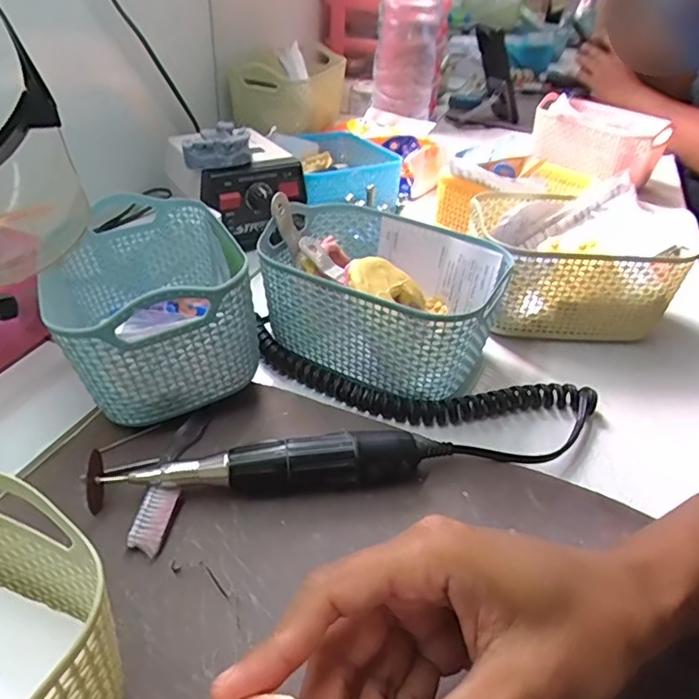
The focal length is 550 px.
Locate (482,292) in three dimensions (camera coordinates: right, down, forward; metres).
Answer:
(0.098, -0.042, 0.407)

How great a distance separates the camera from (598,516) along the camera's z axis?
307mm

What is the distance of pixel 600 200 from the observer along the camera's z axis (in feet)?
1.591

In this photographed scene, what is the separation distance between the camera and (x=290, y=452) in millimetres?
303

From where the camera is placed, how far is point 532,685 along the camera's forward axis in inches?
6.55

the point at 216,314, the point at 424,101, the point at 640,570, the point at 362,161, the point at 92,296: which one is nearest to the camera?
the point at 640,570

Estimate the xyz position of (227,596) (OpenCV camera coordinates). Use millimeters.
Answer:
(-58, 118, 262)

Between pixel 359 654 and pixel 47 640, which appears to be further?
pixel 47 640

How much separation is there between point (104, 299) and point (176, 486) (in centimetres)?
20.1

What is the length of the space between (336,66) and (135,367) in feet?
2.027

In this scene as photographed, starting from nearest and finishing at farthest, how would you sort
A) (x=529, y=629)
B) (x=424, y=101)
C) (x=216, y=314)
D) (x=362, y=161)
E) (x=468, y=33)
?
1. (x=529, y=629)
2. (x=216, y=314)
3. (x=362, y=161)
4. (x=424, y=101)
5. (x=468, y=33)

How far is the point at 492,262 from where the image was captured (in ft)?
1.290

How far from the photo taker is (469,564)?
182 millimetres

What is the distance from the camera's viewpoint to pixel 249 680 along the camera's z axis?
16.4cm

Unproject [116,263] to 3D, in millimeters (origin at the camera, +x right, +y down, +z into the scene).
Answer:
(-183, -67, 430)

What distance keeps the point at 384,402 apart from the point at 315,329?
69mm

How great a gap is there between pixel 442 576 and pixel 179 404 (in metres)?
0.207

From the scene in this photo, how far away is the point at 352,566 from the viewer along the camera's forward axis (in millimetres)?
180

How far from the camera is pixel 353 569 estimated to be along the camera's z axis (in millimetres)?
179

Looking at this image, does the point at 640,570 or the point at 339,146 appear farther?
the point at 339,146

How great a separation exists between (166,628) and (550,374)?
0.997 ft

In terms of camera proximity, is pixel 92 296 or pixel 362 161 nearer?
pixel 92 296

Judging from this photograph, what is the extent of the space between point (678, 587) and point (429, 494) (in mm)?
138
